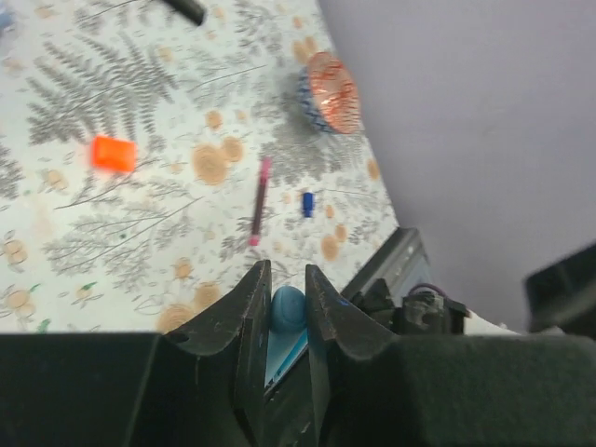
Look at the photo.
Next: the surface at <400, 115> or the surface at <522, 139>, which is closer to the camera?

The surface at <522, 139> sits closer.

Measure how far the surface at <307, 221> and the surface at <522, 139> are from each other.

Estimated: 0.383 meters.

Farther one, the surface at <574, 241> or the surface at <307, 221>?

The surface at <574, 241> is deeper.

